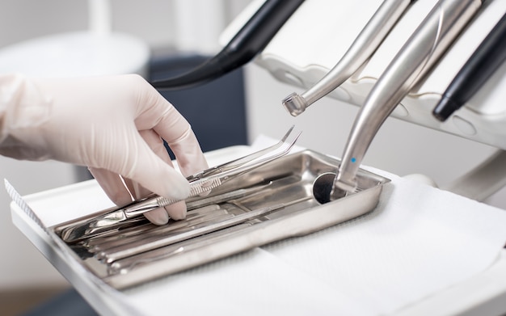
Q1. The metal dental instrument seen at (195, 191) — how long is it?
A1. approx. 0.15 m

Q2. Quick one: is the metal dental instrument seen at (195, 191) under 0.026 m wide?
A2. yes

